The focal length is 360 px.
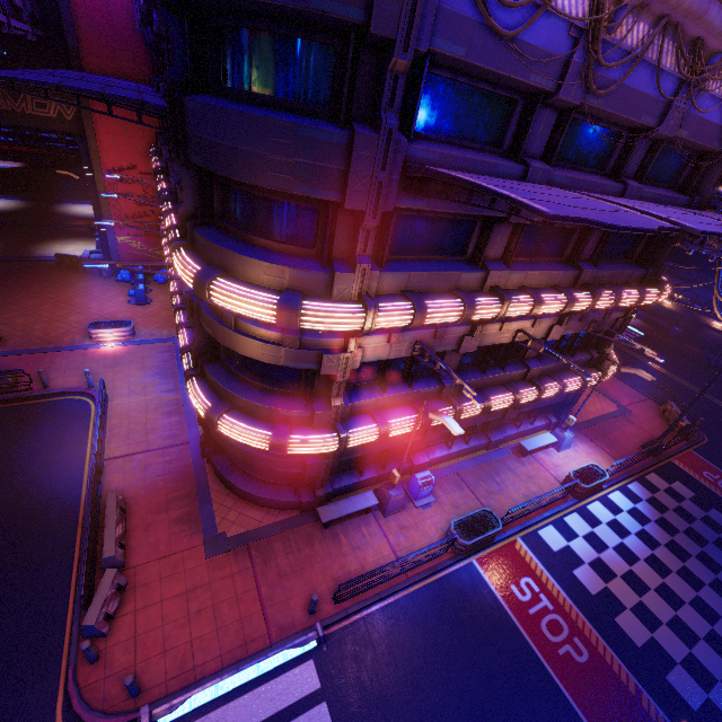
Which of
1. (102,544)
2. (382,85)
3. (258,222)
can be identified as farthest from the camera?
(102,544)

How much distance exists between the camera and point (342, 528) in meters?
14.3

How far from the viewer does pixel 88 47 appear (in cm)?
2086

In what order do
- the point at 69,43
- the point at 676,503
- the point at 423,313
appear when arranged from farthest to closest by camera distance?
1. the point at 69,43
2. the point at 676,503
3. the point at 423,313

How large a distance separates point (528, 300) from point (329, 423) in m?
7.85

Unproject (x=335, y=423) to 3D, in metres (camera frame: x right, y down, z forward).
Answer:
(-0.84, 2.08, 12.01)

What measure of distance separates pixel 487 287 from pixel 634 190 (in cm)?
627

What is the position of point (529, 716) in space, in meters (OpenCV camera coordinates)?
(4.98, 10.51, 10.66)

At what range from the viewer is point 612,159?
1203cm

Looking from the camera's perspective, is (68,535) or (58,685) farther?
(68,535)

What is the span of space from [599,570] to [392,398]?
37.8 feet

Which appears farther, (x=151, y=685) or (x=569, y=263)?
(x=569, y=263)

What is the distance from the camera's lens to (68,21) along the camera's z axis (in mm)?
19891

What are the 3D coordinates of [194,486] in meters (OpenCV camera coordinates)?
(-6.73, 5.09, 14.61)

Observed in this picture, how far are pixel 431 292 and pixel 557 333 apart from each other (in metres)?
7.89

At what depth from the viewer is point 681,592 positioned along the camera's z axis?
14.8 m

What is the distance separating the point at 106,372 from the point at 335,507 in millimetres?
14343

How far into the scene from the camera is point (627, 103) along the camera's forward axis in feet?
33.7

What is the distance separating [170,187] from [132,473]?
39.5 ft

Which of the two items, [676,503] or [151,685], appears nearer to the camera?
[151,685]

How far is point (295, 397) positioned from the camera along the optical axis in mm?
11836

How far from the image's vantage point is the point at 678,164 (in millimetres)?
14023

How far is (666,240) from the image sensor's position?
15836 mm
